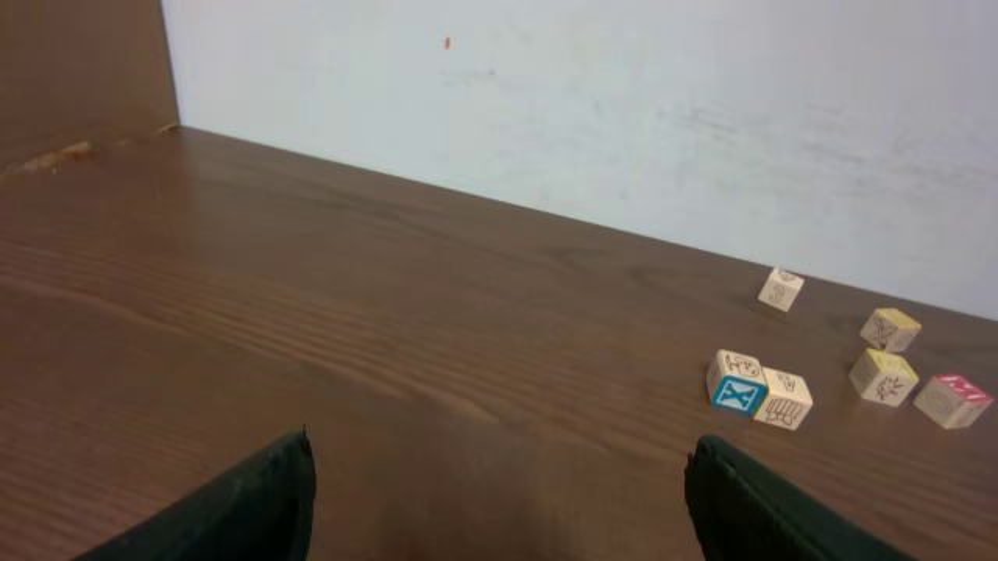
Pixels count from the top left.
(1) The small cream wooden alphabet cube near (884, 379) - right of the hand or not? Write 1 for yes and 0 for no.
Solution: 1
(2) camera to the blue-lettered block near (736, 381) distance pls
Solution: 356mm
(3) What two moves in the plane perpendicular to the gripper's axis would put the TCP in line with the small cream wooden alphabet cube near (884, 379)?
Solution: 303mm right and 172mm down
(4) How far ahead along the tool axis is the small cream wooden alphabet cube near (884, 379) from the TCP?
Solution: 252mm
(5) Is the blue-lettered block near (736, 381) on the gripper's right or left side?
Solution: Right
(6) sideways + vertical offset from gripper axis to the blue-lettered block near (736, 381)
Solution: 166mm right and 148mm down
